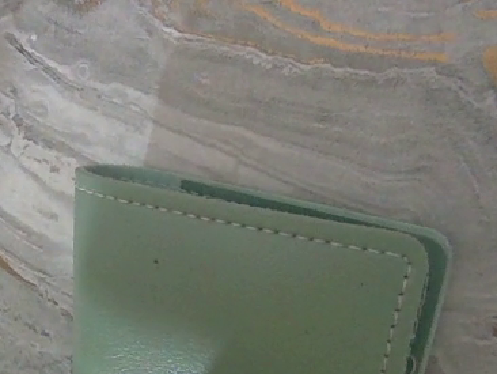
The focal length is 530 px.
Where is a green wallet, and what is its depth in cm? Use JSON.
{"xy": [234, 303], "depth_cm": 9.7}
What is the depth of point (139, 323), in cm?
10.8
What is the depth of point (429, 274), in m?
0.097
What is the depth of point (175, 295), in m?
0.102
